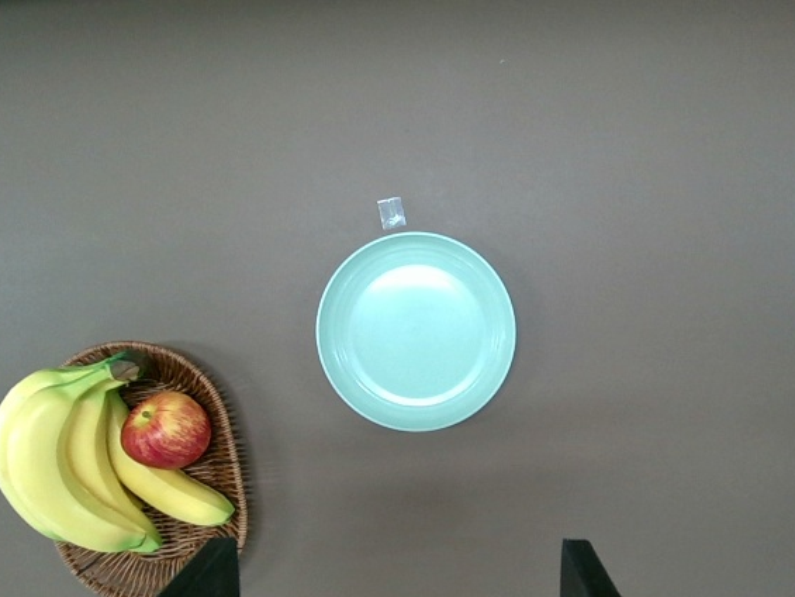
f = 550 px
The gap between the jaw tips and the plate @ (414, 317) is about 0.403 metres.
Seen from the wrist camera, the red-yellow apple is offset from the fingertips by 0.238 metres left.
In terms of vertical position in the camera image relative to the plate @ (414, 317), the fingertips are further down.
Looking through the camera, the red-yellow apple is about 0.501 metres away.
